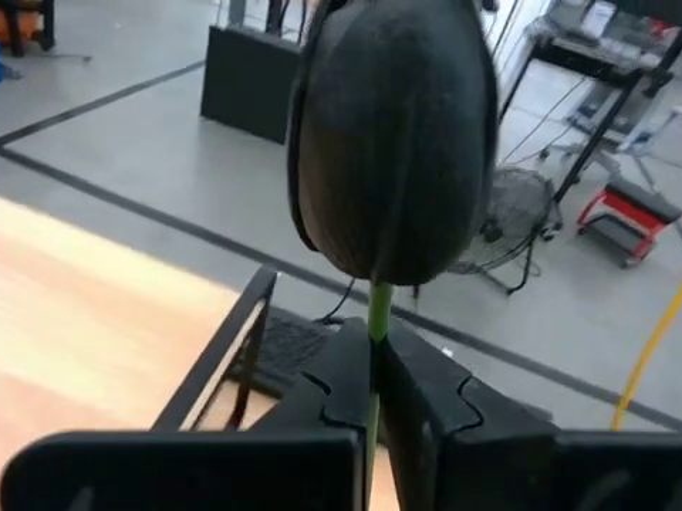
Operator: Could you work out the distance between the spot at pixel (x=597, y=307) and the dark-looking bud located at (x=394, y=142)? [feet]
Robot: The 3D distance between the spot at pixel (x=597, y=307) and the dark-looking bud located at (x=394, y=142) comes to 8.4 feet.
Operator: What distance separates the dark-looking bud located at (x=394, y=142) from the camera? [feet]
Robot: The dark-looking bud located at (x=394, y=142) has a depth from the camera of 0.3 feet.
Operator: distance camera the spot at pixel (x=499, y=405)
[feet]
Robot: The distance between the lens and the spot at pixel (x=499, y=405) is 0.2 feet.
